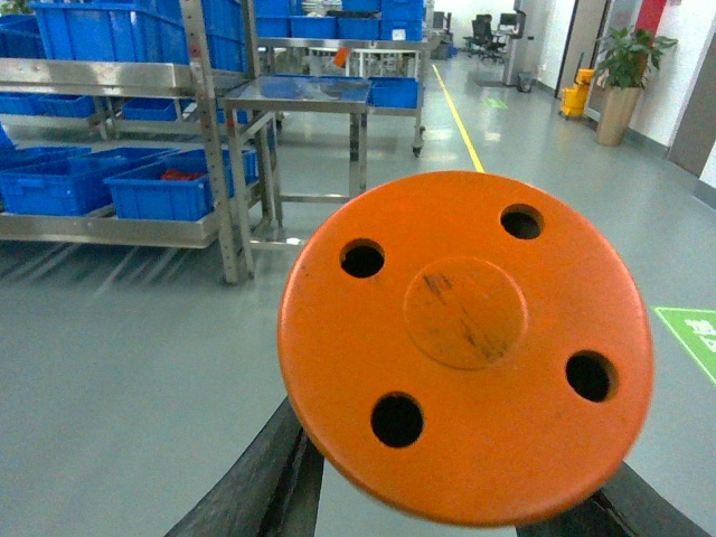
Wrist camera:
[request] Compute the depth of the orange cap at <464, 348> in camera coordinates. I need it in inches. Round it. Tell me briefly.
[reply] From the lens, the orange cap at <464, 348> is about 3 in away.
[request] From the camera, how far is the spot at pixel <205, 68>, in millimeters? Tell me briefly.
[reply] Along the camera's viewing axis, the spot at pixel <205, 68> is 1537 mm out.
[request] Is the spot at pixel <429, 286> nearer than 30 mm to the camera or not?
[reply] Nope
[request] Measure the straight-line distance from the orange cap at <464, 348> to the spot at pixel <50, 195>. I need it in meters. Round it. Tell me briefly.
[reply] distance from the orange cap at <464, 348> to the spot at pixel <50, 195> is roughly 2.10 m
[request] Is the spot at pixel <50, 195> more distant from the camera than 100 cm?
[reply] Yep
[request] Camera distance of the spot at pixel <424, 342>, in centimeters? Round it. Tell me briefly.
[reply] The spot at pixel <424, 342> appears at a camera distance of 8 cm.
